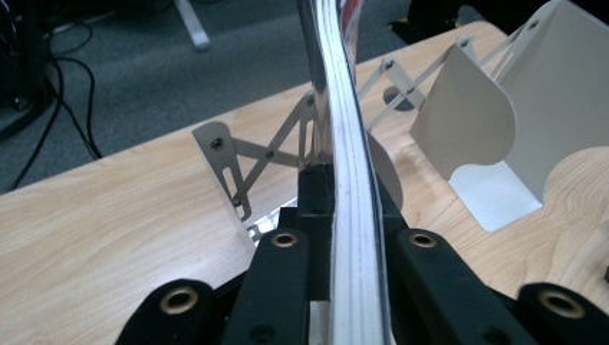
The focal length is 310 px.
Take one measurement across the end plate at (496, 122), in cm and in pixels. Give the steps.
True size ≈ 9.5 cm
Edge pixels: (435, 80), (492, 164)
Apparent size = √((492 - 435)² + (164 - 80)²) = 102 px
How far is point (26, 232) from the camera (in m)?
0.327
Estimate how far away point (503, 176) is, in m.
0.375
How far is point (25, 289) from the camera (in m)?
0.299
